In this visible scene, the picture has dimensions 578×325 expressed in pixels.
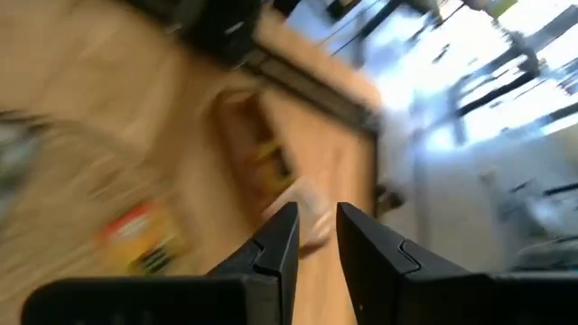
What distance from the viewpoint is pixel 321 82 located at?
22.80 inches

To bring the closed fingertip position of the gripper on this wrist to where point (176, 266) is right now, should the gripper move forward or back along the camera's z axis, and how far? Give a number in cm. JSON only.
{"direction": "forward", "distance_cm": 22.1}

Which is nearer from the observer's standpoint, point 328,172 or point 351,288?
point 351,288

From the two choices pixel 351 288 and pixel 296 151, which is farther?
pixel 296 151

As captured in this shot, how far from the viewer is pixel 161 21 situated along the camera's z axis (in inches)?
17.48

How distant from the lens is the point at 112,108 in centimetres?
35.8

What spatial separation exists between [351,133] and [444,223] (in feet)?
6.069

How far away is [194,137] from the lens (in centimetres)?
40.4

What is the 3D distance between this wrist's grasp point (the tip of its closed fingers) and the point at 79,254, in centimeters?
29.2

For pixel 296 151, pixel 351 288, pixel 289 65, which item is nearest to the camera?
pixel 351 288

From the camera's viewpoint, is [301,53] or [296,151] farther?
[301,53]

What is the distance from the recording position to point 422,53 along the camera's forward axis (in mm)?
2981

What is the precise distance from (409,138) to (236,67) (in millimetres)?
2031

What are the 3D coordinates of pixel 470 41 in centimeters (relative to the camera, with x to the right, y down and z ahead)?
(191.5, -132.0, 315.1)

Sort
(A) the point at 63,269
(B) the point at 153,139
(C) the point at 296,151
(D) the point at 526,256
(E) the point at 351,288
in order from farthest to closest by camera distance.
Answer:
1. (D) the point at 526,256
2. (C) the point at 296,151
3. (B) the point at 153,139
4. (A) the point at 63,269
5. (E) the point at 351,288

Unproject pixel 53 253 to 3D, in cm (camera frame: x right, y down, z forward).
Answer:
(-22.8, 8.5, 27.7)

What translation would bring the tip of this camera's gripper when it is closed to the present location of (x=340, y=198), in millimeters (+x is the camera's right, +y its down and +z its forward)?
(73, 40, 400)

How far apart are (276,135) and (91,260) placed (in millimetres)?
258

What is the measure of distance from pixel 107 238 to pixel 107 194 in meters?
0.048

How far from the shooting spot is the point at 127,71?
38.6cm

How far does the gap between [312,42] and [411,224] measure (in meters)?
1.588

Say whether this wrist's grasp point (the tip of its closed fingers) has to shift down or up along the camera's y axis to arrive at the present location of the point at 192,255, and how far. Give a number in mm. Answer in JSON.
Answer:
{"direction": "down", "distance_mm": 89}

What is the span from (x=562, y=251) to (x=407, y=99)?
181.7cm

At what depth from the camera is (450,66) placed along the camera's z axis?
3.241 m

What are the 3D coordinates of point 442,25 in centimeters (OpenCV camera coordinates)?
(160.7, -148.1, 312.3)

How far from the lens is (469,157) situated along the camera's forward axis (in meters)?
2.681

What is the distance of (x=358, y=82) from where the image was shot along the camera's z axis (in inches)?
26.51
